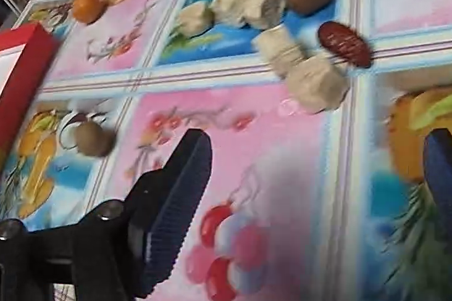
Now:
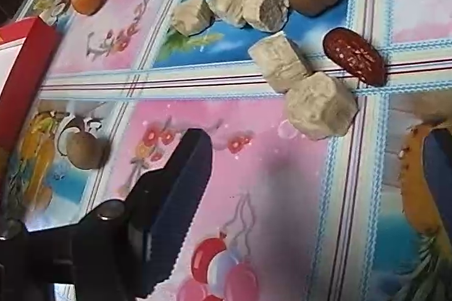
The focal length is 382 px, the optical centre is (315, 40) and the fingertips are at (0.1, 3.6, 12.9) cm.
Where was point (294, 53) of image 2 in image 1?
[292, 41]
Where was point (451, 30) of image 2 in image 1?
[427, 22]
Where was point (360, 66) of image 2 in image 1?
[350, 51]
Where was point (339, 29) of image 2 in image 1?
[330, 22]
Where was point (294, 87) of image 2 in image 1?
[293, 69]
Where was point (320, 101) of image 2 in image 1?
[317, 77]
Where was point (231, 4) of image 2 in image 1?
[234, 4]
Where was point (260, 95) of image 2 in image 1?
[261, 81]
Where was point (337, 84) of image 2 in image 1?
[330, 65]
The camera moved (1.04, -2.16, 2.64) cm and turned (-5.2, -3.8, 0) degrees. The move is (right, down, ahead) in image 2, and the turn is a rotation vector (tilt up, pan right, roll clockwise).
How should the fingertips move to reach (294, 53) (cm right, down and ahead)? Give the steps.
Same point in image 1: (292, 41)
Lens distortion: small
Corrected for the turn = (292, 41) rotated by (5.2, 3.8, 0) degrees = (317, 6)
Disparity in y = 6 - 53 = -47 px
Pixels from centre = 6 - 40 = -34 px
Depth = (focal length * move down - pixels from centre * move ahead) / disparity = (382 * (-2.16) - (-34) * 2.64) / (-47) = (-825.12 - (-89.76)) / (-47) = -735.36 / (-47) = 15.6 cm
Right of the camera = (x - centre x) * depth / focal length = (294 - 315) * 15.6 / 382 = -0.9 cm
Down from the camera = (y - centre y) * depth / focal length = (53 - 40) * 15.6 / 382 = 0.5 cm
Offset = (right, down, depth) - fingertips = (-0.9, 0.5, 15.6) - (0.1, 3.6, 12.9) = (-1.0, -3.1, 2.7) cm
Between the fingers? no
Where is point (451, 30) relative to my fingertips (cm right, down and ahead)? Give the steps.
Same point in image 1: (427, 22)
Lens distortion: small
Corrected for the turn = (427, 22) rotated by (5.2, 3.8, 0) degrees = (456, -14)
Disparity in y = -14 - 30 = -44 px
Pixels from centre = -14 - 40 = -54 px
Depth = (focal length * move down - pixels from centre * move ahead) / disparity = (382 * (-2.16) - (-54) * 2.64) / (-44) = (-825.12 - (-142.56)) / (-44) = -682.56 / (-44) = 15.5 cm
Right of the camera ~ 5.8 cm
Down from the camera ~ -0.4 cm
Offset = (right, down, depth) - fingertips = (5.8, -0.4, 15.5) - (0.1, 3.6, 12.9) = (5.7, -4.0, 2.6) cm
Between the fingers? no
